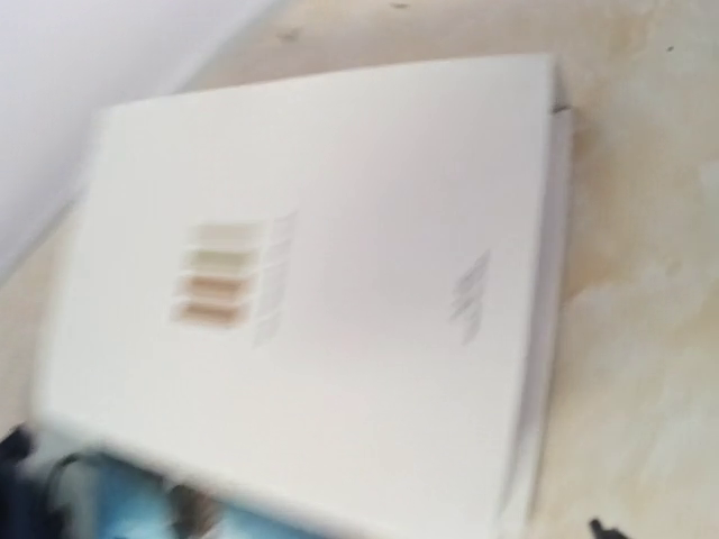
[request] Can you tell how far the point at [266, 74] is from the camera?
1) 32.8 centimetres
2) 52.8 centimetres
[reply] 1
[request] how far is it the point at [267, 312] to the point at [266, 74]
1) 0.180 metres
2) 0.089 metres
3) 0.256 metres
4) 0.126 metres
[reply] 1
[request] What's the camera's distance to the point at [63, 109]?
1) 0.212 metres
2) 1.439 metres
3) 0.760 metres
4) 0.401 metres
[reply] 4
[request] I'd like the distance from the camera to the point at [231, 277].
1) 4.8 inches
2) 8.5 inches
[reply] 2
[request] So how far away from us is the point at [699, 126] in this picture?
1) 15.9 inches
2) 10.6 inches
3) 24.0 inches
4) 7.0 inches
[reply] 4
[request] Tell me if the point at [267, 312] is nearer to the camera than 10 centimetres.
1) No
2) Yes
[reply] 1
